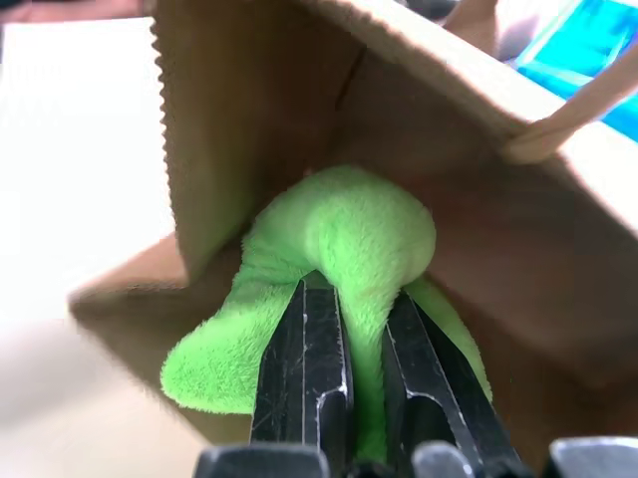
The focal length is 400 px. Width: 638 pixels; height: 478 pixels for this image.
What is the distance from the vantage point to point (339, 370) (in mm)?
61

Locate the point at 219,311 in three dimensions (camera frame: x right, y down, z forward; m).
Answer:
(-0.025, 0.019, 0.104)

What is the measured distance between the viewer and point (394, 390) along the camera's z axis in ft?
0.212

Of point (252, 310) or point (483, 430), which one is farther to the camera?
point (252, 310)

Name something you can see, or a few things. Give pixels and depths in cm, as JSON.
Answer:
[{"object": "fuzzy green ball", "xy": [344, 245], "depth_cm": 7.8}]

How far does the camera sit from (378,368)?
71mm

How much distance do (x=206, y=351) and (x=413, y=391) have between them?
0.051m

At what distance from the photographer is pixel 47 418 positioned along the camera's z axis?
179 millimetres

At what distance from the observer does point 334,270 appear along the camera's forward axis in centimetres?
7.8

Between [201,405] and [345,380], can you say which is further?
[201,405]

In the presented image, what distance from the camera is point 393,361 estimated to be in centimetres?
6.6

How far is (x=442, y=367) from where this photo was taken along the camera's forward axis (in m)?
0.064

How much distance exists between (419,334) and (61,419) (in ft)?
0.610

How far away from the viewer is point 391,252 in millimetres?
77

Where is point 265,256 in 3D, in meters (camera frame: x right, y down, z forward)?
(-0.013, 0.005, 0.107)

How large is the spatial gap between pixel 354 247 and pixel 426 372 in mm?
26

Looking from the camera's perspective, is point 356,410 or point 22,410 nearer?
point 356,410
